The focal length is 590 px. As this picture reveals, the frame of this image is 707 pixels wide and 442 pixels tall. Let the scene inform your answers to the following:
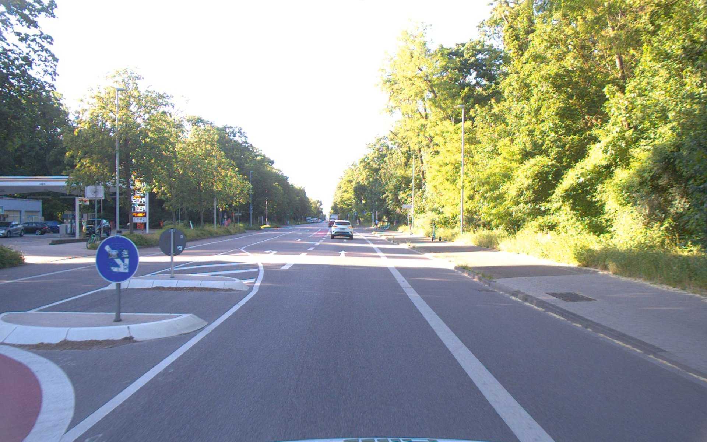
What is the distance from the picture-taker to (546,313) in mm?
10230

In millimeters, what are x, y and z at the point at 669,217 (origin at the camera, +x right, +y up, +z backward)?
(8837, -9, -16930)

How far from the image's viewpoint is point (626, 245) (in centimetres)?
1584

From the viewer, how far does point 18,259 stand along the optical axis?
21.5m

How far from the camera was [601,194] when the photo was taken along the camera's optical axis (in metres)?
21.2

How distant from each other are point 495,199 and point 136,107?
24.0 m

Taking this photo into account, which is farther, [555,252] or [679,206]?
[555,252]

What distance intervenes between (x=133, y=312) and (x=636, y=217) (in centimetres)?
1385

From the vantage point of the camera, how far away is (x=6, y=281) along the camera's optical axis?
50.7ft

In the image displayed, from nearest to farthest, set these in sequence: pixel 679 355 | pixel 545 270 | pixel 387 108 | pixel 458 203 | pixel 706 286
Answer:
pixel 679 355, pixel 706 286, pixel 545 270, pixel 458 203, pixel 387 108

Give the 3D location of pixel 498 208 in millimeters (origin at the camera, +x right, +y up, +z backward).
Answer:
(7616, 477, -32640)

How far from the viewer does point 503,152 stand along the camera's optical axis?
29987 mm

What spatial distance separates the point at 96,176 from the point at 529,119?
80.9 feet

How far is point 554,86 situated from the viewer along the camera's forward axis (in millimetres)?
29131

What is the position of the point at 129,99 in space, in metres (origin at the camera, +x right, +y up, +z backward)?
(-13.20, 6.45, -34.16)

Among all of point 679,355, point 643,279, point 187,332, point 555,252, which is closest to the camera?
point 679,355

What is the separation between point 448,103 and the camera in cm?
5123

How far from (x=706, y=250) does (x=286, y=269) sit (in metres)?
11.2

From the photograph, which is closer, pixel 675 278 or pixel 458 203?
pixel 675 278

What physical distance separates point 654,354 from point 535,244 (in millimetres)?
15021

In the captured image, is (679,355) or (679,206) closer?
(679,355)

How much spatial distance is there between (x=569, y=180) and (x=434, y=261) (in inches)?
228

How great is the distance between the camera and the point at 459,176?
39552 millimetres
